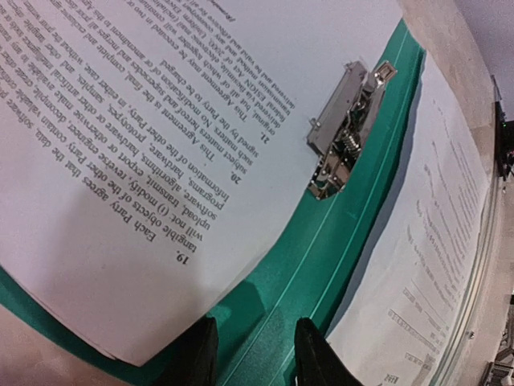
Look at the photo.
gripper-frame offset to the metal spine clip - right by 3.9 centimeters / up by 5.7 centimeters / forward by 6.2 centimeters
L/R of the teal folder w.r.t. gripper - right
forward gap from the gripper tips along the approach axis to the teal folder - 2.8 centimeters
